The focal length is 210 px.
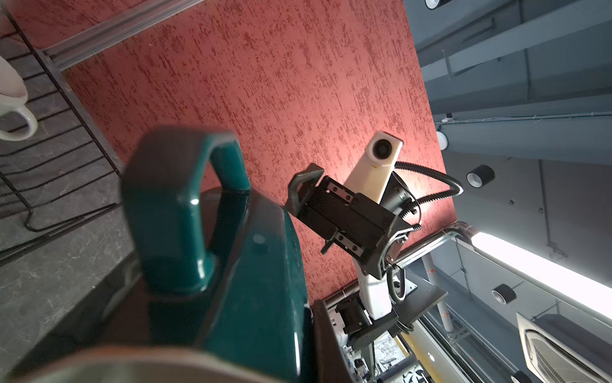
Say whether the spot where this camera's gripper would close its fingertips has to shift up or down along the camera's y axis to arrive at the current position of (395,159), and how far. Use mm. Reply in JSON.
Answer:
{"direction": "up", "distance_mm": 84}

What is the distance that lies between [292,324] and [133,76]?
0.767 m

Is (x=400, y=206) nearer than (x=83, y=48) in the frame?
Yes

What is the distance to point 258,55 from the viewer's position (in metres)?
0.629

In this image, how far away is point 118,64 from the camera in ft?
1.875

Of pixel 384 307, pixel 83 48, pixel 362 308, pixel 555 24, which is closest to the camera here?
pixel 384 307

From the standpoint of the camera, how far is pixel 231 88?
0.635 meters

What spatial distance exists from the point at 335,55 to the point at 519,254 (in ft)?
2.661

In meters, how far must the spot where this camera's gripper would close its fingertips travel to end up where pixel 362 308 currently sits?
0.471

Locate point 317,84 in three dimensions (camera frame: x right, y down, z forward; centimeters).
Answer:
(4.4, -31.2, 67.8)

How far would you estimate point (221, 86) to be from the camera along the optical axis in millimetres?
629

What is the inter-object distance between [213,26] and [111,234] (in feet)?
1.795

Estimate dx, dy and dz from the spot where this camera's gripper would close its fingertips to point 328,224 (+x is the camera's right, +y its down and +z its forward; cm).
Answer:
(3.1, -1.2, 16.8)

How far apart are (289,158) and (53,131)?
53.0cm

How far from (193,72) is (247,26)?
0.197m

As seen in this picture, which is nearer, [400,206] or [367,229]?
[367,229]

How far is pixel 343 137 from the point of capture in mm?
733

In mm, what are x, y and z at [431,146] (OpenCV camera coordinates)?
(479, -154, 804)

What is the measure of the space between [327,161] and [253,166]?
9.80 inches

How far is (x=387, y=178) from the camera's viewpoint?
0.271 metres

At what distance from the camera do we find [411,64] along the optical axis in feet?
2.369

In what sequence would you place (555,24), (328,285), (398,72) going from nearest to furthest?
(398,72) → (328,285) → (555,24)

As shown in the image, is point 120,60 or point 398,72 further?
point 398,72

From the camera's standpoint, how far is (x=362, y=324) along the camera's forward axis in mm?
480

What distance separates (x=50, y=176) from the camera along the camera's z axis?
375mm

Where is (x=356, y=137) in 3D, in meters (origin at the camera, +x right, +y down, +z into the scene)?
(0.183, -0.170, 0.742)

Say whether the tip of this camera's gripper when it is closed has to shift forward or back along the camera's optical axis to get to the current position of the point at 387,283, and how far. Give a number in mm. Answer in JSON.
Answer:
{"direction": "forward", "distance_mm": 344}
